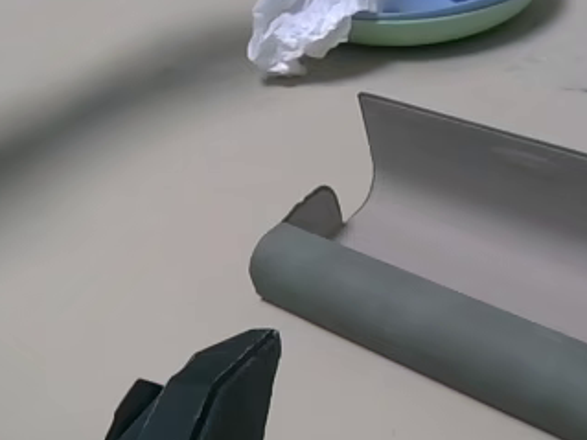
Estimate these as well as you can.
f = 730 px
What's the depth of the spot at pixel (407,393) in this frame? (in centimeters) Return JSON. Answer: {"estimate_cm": 24.2}
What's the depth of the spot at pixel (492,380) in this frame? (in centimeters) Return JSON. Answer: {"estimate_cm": 22.0}
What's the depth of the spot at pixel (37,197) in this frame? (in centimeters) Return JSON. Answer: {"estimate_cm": 37.3}
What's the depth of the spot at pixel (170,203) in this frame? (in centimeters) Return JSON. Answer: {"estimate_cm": 35.4}
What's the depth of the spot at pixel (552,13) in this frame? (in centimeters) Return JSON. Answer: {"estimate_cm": 47.4}
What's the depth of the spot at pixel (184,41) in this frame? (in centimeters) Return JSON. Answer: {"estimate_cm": 50.5}
